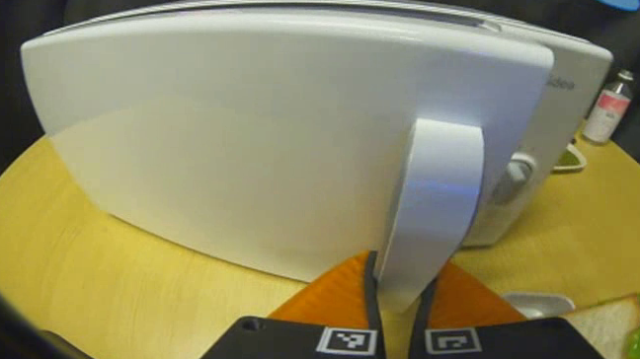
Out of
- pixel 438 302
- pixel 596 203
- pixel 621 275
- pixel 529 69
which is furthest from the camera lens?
pixel 596 203

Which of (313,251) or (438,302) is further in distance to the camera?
(313,251)

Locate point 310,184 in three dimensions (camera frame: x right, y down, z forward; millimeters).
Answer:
(-4, 2, 124)

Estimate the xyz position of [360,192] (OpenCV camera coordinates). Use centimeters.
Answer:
(1.5, 0.6, 11.9)

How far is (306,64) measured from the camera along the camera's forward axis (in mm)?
84

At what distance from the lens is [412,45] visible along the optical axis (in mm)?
71

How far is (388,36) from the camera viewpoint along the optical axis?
0.234 feet

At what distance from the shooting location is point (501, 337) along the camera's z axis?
6.4 centimetres

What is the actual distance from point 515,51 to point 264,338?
11.1cm

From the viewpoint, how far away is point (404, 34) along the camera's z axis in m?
0.070

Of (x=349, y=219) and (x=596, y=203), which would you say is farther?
(x=596, y=203)

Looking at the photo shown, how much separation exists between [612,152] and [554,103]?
0.485 meters

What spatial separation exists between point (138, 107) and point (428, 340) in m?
0.143

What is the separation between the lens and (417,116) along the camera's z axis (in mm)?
87

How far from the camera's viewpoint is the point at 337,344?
0.073m

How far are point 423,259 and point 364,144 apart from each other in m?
0.046

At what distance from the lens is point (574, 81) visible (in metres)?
0.128

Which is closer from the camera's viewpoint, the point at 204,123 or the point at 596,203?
the point at 204,123

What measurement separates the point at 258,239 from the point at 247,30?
0.129 m

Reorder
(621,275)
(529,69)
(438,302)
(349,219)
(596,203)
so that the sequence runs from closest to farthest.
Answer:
1. (529,69)
2. (438,302)
3. (349,219)
4. (621,275)
5. (596,203)

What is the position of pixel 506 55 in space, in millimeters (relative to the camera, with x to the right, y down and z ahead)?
(47, -37, 66)

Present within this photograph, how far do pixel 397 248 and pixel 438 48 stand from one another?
0.214ft

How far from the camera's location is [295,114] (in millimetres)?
99
